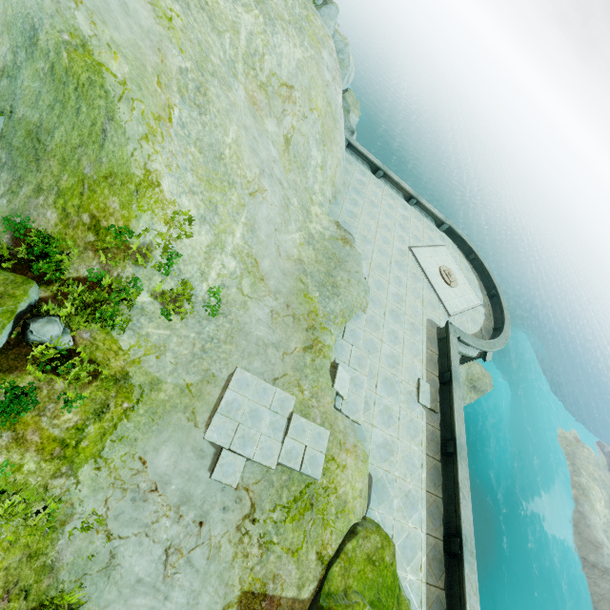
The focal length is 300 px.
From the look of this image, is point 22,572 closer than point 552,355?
Yes

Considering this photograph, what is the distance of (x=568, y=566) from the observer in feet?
106

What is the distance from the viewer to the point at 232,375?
10.1 meters

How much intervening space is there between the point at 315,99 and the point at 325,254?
8797 mm

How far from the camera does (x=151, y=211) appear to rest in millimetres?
9078

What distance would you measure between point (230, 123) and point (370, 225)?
1194cm

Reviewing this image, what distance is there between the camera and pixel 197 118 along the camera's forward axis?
10023mm

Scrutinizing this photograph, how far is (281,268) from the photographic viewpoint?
13.4m

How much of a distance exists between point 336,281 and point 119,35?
1130 cm

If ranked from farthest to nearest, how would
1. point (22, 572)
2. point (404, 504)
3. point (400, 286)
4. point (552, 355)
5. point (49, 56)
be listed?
point (552, 355) → point (400, 286) → point (404, 504) → point (49, 56) → point (22, 572)

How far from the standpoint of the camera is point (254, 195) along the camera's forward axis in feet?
41.5

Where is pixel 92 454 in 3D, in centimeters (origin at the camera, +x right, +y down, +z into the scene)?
(-499, 351, 718)

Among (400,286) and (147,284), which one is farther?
(400,286)

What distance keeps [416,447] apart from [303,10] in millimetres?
23876

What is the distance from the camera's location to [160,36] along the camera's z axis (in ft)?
28.6

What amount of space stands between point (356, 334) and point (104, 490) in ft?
35.9

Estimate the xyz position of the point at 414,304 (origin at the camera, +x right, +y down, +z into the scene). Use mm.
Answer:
(6810, -30, 19031)

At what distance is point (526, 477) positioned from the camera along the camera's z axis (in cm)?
3822

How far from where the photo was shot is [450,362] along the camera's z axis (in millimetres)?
16766

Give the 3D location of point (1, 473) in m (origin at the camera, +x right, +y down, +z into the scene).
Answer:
(-5.82, 3.23, 5.85)

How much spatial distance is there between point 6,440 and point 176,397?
11.7 ft

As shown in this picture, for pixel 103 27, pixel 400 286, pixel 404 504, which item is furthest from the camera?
pixel 400 286

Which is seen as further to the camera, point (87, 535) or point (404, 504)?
point (404, 504)
